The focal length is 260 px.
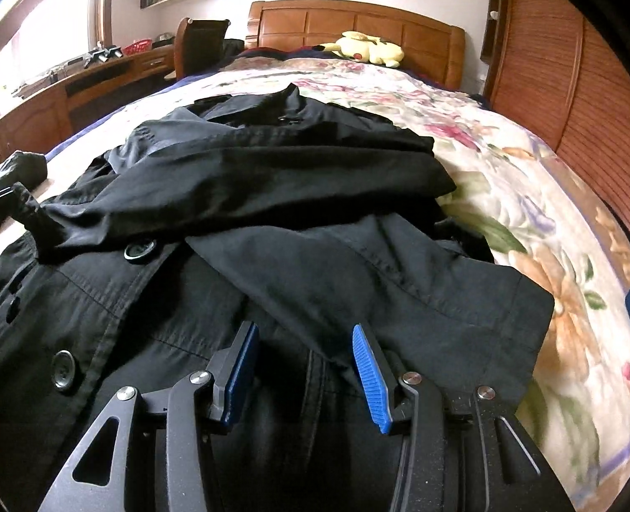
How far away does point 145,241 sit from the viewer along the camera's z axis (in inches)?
5.20

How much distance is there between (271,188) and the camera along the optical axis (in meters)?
0.162

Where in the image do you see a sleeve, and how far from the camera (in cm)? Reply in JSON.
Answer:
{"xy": [412, 296], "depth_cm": 12.3}

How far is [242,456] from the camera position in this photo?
7.2 centimetres

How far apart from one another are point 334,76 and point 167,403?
47.14 inches

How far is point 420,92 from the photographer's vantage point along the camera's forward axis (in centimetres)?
84.7

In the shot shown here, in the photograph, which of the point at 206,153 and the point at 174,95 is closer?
the point at 206,153

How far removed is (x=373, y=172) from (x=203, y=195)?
0.120 m

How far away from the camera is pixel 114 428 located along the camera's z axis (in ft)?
0.144

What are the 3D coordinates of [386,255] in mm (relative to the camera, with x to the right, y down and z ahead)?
(39, 0, 136)

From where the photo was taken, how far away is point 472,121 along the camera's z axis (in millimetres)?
572

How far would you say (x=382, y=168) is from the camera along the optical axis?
0.186 meters

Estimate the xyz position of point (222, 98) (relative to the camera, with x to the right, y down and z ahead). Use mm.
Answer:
(-170, -297, 398)

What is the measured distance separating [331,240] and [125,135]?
531mm

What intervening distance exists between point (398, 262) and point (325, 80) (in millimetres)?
940

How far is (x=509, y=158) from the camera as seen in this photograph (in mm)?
403

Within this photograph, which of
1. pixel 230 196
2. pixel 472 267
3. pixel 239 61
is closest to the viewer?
pixel 472 267

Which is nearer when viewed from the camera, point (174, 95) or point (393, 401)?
point (393, 401)

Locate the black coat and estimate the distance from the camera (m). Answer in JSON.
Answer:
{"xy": [232, 179], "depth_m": 0.157}
